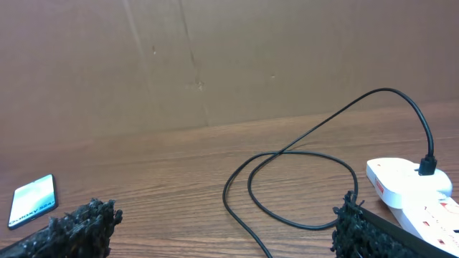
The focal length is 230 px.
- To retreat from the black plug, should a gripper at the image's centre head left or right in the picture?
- left
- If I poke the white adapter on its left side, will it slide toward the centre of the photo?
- no
